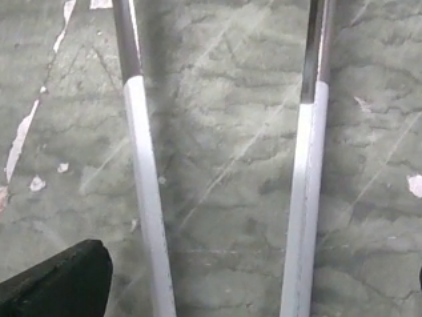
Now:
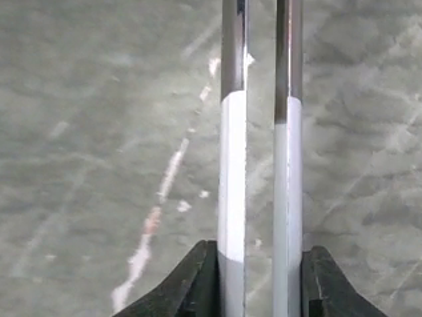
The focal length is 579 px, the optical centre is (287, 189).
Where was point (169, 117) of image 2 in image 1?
[14, 74]
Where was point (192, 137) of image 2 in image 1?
[44, 98]
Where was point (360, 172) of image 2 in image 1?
[254, 132]
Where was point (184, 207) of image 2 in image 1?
[38, 184]
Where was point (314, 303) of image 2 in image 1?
on the gripper
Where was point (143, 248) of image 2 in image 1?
out of view
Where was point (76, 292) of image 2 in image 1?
out of view
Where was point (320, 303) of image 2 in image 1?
on the gripper
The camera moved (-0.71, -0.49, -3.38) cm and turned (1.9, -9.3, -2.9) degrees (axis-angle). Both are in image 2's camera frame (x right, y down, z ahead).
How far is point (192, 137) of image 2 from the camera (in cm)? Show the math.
Same point in image 1: (44, 98)
Lens distortion: small
With the camera's turn undone = (44, 98) rotated by (-1.9, 9.3, 2.9) degrees = (153, 113)
Shift in x = 153 - 192 = -39 px
Pixels from centre = 153 - 287 = -134 px
Depth = (focal length × move right - pixels from centre × move ahead) / shift = (579 × (-0.71) - (-134) × (-3.38)) / (-39) = (-411.09 - 452.92) / (-39) = -864.01 / (-39) = 22.2 cm
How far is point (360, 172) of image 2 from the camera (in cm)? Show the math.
Same point in image 1: (254, 132)
Lens distortion: small
With the camera's turn undone = (254, 132) rotated by (-1.9, 9.3, 2.9) degrees = (351, 152)
Shift in y = 152 - 172 = -20 px
Pixels from centre = 152 - 189 = -37 px
Depth = (focal length × move down - pixels from centre × move ahead) / shift = (579 × (-0.49) - (-37) × (-3.38)) / (-20) = (-283.71 - 125.06) / (-20) = -408.77 / (-20) = 20.4 cm
